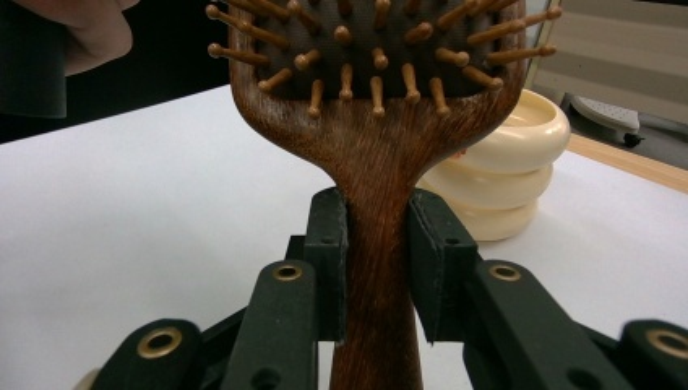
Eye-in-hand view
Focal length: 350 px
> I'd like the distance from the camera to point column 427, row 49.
approx. 8.3 centimetres
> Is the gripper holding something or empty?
The gripper is holding something between its jaws.
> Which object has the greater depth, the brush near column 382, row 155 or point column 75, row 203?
point column 75, row 203
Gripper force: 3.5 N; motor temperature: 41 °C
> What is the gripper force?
3.5 N
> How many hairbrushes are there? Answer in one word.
One
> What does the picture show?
A dark gripper holds a wooden paddle hairbrush by its handle over a white surface, with a cream-coloured ringed container behind it.
